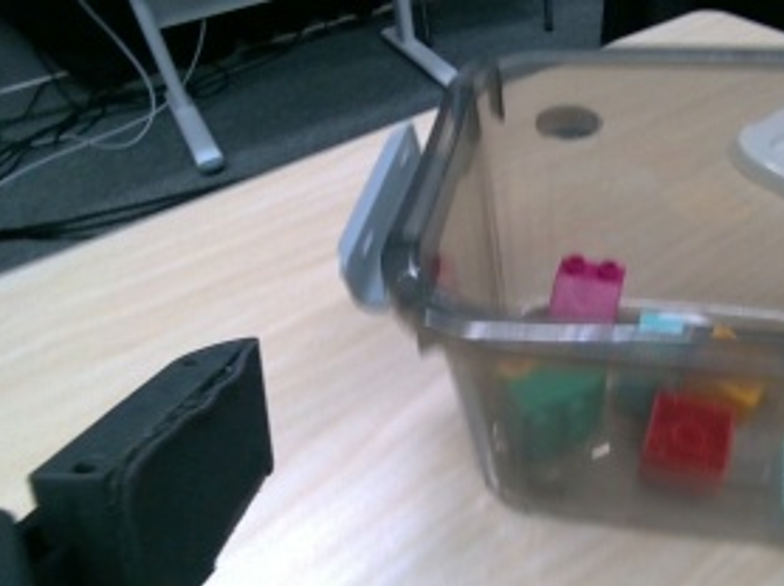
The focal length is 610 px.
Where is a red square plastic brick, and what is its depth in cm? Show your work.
Position in the image: (689, 429)
Opposite edges: (649, 431), (727, 443)
Size in pixels = √((727 - 649)² + (443 - 431)²) = 79 px
Physical size ≈ 2.3 cm
Distance from the camera = focal length · physical size / size in pixels = 610 · 2.3 / 79 = 17.8 cm
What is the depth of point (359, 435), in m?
0.284
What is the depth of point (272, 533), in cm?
25.4
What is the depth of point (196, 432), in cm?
7.3
